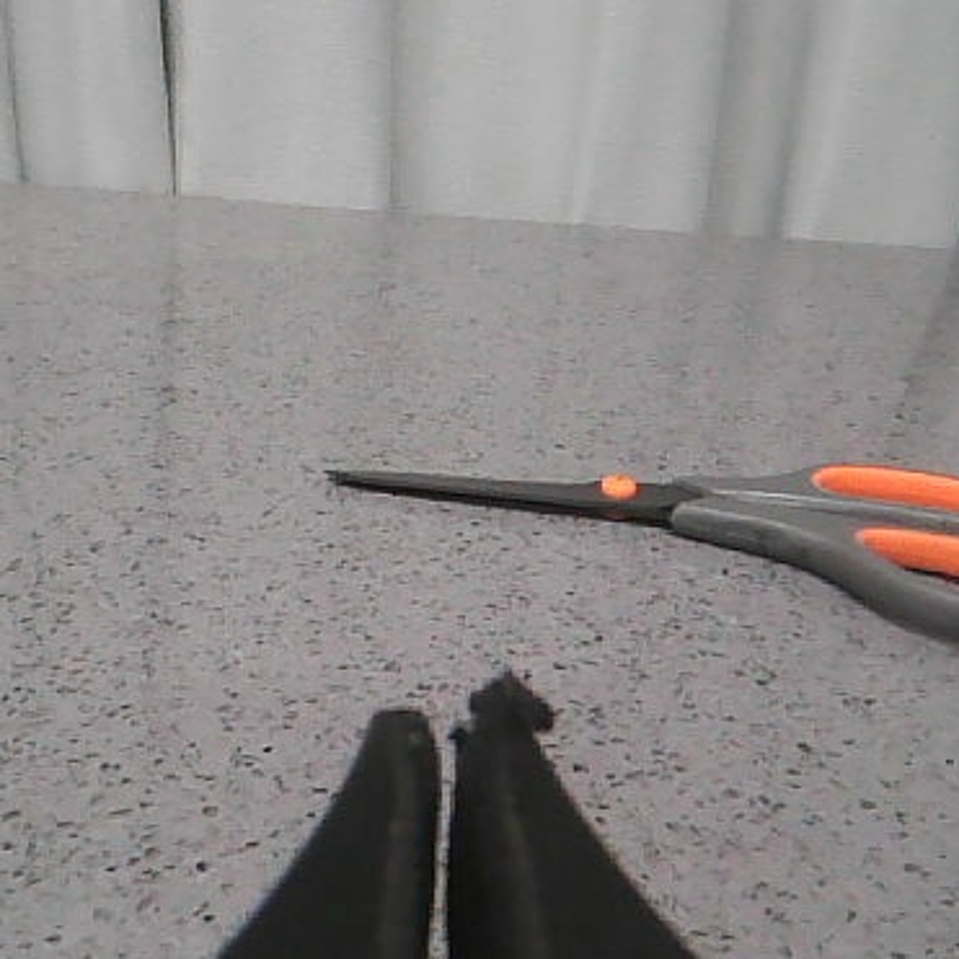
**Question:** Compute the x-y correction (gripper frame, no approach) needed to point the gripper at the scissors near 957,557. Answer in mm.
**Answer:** Right by 133 mm; down by 72 mm.

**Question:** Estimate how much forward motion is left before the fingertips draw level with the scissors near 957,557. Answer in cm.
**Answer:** About 19.8 cm.

